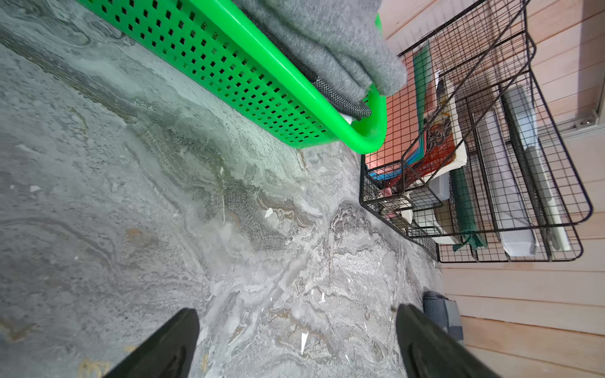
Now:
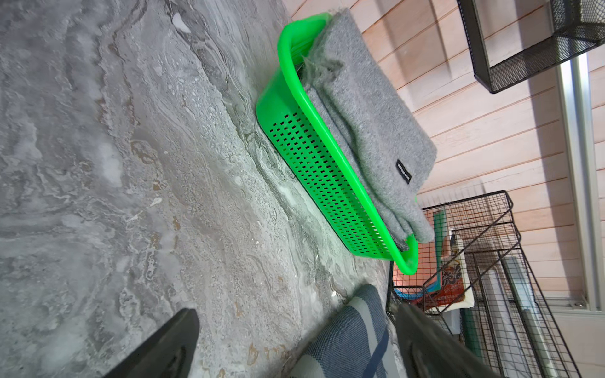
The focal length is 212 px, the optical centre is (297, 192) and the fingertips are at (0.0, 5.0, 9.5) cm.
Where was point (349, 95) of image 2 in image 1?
out of view
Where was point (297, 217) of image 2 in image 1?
[154, 115]
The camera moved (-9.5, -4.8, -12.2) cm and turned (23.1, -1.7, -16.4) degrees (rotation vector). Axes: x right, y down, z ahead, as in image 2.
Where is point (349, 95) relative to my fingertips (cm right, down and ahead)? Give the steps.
Same point in image 1: out of view, so can't triangulate
Depth ≈ 20.8 cm
Right of the camera ≈ 5.1 cm
Down from the camera ≈ -8.9 cm
Offset = (right, down, depth) - fingertips = (5.1, -8.9, 20.8) - (0.0, 5.0, 9.5) = (5.1, -13.9, 11.3) cm
Between the fingers? no
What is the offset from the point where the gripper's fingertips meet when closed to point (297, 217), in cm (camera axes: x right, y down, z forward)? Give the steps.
Same point in image 1: (154, 115)
Lens distortion: small
With the camera's turn undone = (154, 115) rotated by (-23.1, 1.7, 16.4) degrees = (188, 171)
Disparity in x = 188 - 297 = -109 px
Pixels from centre = 188 - 297 = -109 px
Depth = (focal length × move right - pixels from centre × move ahead) / disparity = (212 × (-9.5) - (-109) × (-12.2)) / (-109) = (-2014 - 1329.8) / (-109) = -3343.8 / (-109) = 30.7 cm
Right of the camera ≈ 0.0 cm
Down from the camera ≈ 3.4 cm
Offset = (right, down, depth) - fingertips = (0.0, 3.4, 30.7) - (0.0, 5.0, 9.5) = (0.0, -1.6, 21.2) cm
Between the fingers? no
